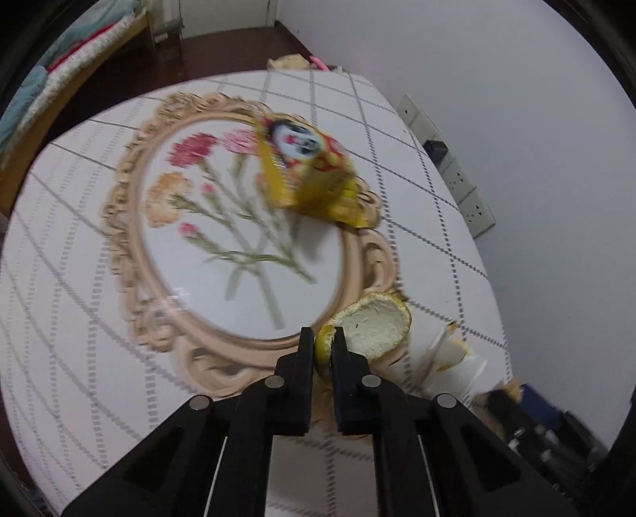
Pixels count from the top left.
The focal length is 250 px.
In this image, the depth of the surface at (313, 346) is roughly 11 cm.
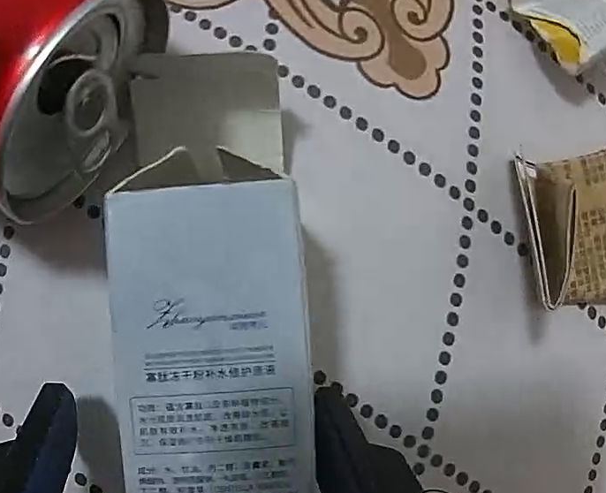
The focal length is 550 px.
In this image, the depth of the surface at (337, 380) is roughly 14 cm.
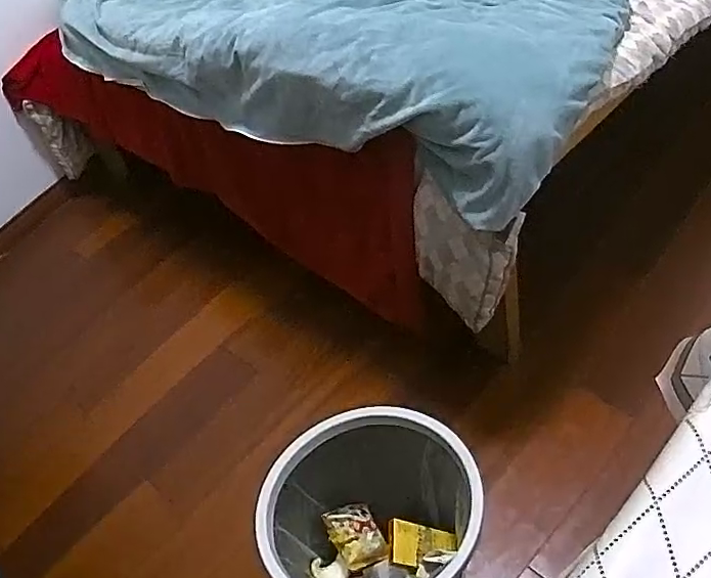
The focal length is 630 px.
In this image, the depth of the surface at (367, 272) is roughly 104 cm.
